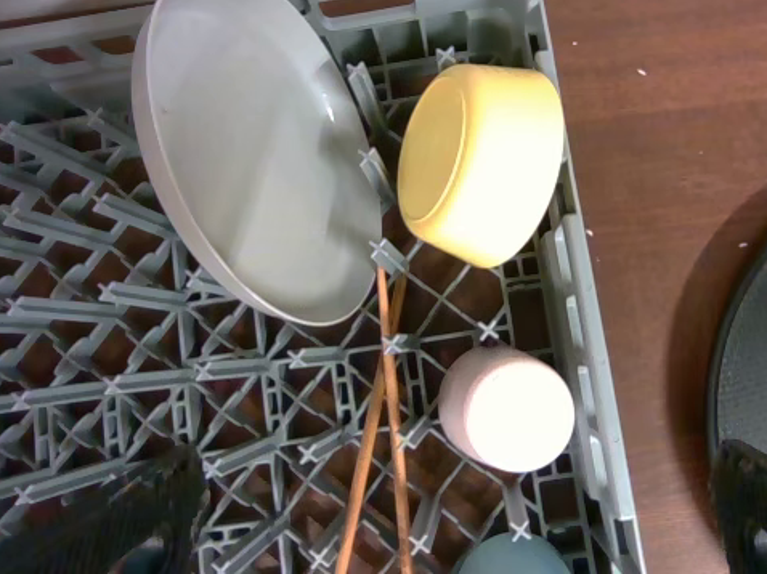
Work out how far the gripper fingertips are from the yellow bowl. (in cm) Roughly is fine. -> 19 cm in a straight line.
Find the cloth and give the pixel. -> No cloth in view, so I can't say.
